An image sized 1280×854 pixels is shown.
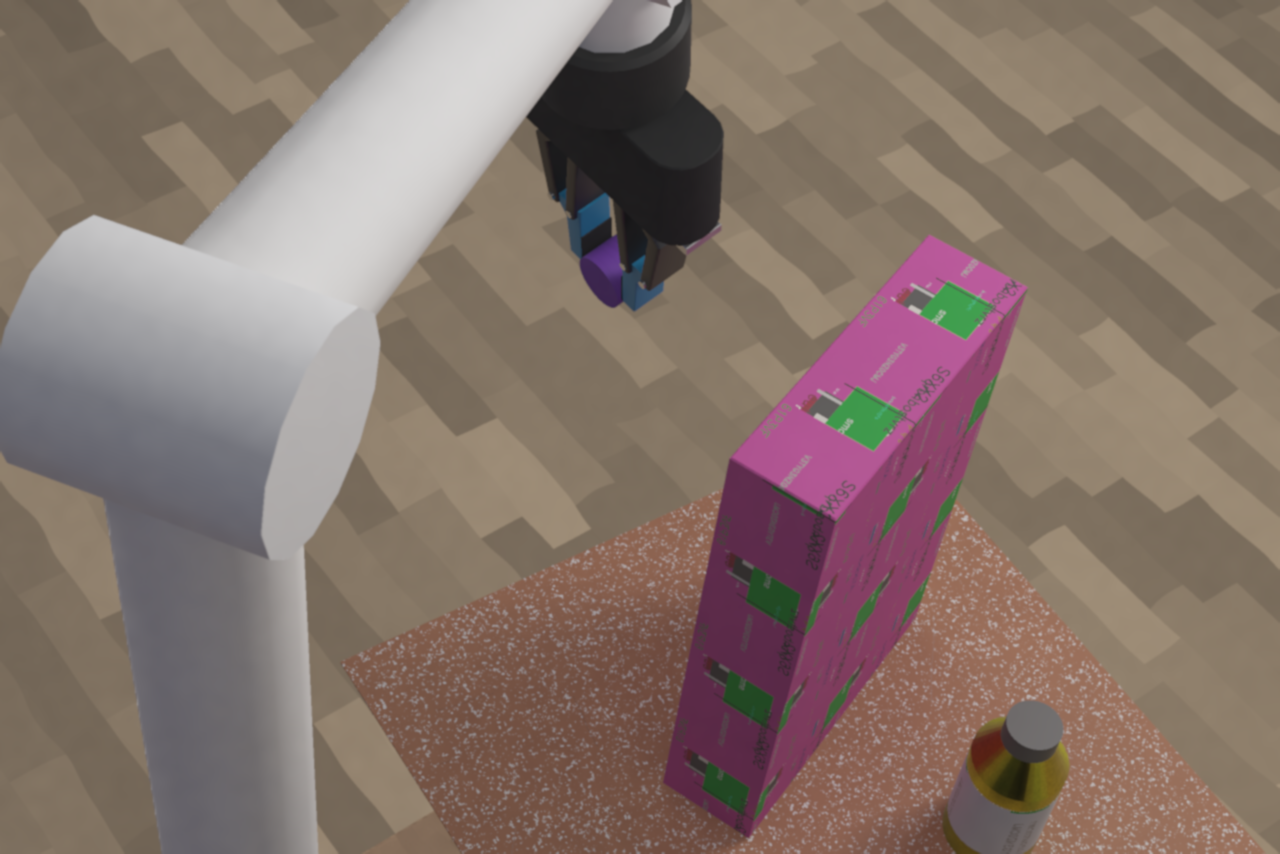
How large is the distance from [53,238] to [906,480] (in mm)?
1466

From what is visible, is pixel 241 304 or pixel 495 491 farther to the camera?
pixel 495 491

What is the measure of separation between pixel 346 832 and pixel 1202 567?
88.8 cm

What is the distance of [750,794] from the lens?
1.150 m

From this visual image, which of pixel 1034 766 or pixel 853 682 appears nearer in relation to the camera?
pixel 1034 766

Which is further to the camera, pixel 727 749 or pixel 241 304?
pixel 727 749

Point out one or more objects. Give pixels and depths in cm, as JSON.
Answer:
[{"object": "bottle", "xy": [1008, 783], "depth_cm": 112.4}]

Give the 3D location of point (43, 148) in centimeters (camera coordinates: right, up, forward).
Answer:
(-65.5, 30.6, 237.4)

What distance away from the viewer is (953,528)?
133.3 centimetres

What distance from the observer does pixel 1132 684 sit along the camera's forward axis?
2057mm

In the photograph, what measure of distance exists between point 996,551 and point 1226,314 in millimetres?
1164

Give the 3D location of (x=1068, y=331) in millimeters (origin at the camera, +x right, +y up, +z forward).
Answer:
(465, 104, 2348)

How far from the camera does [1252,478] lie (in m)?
2.238

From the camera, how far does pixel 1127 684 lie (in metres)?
2.057

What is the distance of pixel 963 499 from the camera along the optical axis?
7.161 ft

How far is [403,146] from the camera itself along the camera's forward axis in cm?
68.5

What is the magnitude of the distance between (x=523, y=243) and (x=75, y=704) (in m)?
0.721

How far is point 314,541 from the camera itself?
2.071 meters
